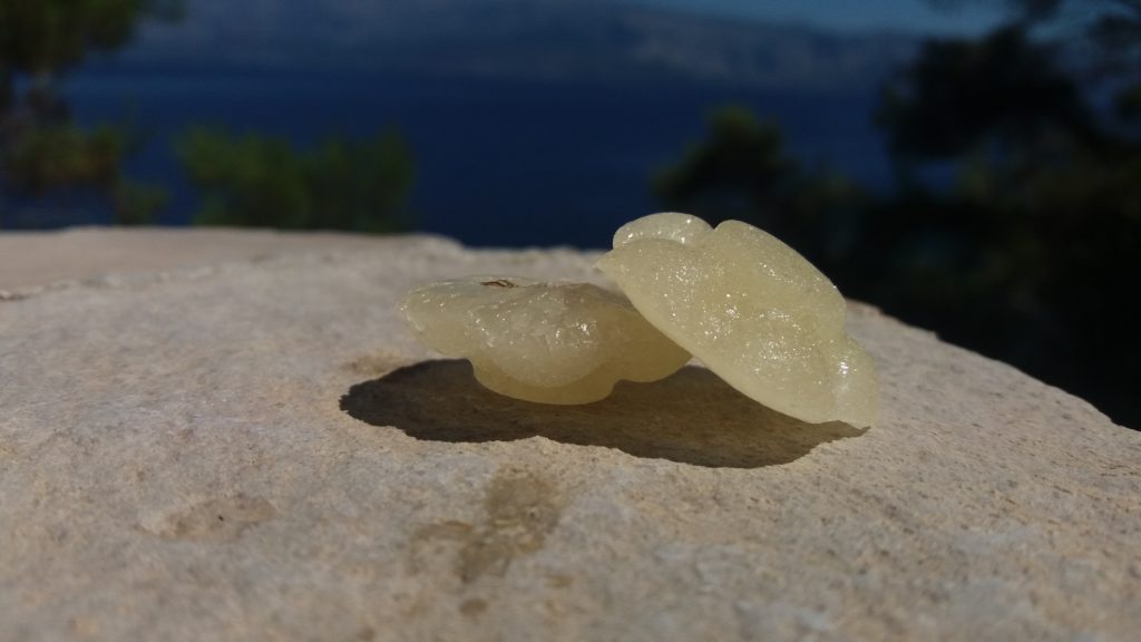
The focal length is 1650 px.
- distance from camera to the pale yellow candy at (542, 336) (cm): 16.2
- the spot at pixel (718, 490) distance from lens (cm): 14.9
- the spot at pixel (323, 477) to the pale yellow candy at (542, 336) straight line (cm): 2.6
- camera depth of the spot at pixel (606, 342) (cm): 16.3
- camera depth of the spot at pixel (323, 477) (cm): 15.0
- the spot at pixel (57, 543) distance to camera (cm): 13.9
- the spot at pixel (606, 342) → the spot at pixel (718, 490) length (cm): 2.2
